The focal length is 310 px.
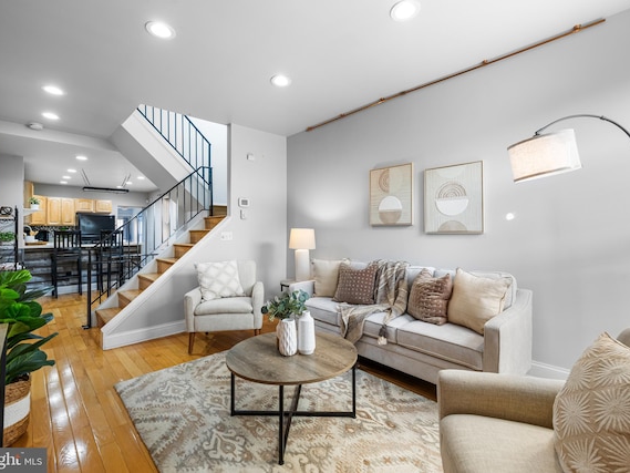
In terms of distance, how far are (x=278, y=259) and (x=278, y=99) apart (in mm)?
2269

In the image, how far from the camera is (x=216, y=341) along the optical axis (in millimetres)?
3402

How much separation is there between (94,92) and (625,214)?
4.81 meters

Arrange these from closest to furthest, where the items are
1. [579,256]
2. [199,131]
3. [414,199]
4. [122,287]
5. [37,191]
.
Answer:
1. [579,256]
2. [414,199]
3. [122,287]
4. [199,131]
5. [37,191]

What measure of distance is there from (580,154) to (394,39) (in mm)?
1637

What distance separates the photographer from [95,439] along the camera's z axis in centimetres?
184

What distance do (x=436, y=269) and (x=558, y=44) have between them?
78.1 inches

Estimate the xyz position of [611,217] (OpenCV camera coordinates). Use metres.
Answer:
(2.08, -0.13, 2.10)

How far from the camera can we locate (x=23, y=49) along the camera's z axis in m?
2.56

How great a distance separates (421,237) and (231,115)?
2.76 metres

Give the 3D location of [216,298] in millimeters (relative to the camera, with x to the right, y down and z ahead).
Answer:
(-1064, 674, 3394)

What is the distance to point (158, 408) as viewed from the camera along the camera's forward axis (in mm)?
2119

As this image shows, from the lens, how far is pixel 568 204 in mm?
2265

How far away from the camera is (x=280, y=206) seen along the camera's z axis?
4.71 meters

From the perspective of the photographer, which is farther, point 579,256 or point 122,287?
point 122,287

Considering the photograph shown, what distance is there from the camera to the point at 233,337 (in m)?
3.55

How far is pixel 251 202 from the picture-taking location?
441 centimetres

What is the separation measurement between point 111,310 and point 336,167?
3.32m

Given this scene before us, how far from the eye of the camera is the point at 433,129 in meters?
3.02

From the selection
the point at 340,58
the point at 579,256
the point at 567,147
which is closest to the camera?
the point at 567,147

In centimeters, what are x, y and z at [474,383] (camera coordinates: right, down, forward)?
(65, 60, 124)

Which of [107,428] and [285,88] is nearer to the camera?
[107,428]

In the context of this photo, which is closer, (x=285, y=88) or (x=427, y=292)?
(x=427, y=292)
